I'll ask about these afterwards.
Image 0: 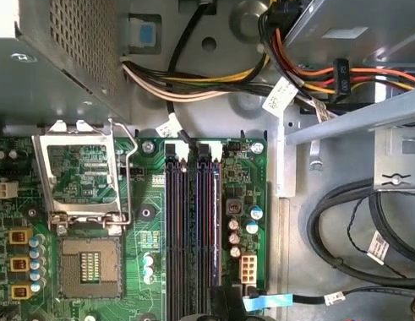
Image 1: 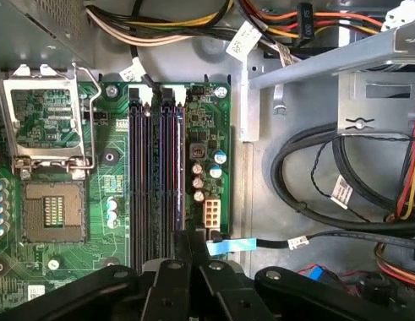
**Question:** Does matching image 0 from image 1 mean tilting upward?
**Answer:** yes

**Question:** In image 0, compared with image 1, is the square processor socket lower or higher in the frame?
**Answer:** lower

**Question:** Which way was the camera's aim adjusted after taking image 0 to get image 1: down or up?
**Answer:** down

